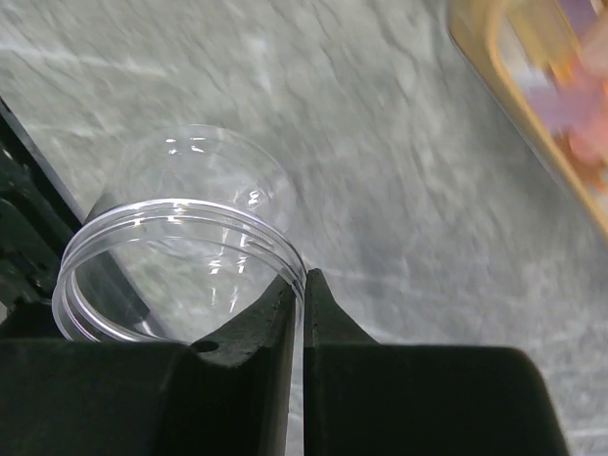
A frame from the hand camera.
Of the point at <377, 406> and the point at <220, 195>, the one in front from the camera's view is the point at <377, 406>.
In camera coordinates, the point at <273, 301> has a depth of 0.106 meters.
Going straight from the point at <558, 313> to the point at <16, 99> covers 0.318 meters.
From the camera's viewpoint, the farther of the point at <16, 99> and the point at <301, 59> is the point at <16, 99>.
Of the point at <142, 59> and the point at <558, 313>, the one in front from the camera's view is the point at <142, 59>.
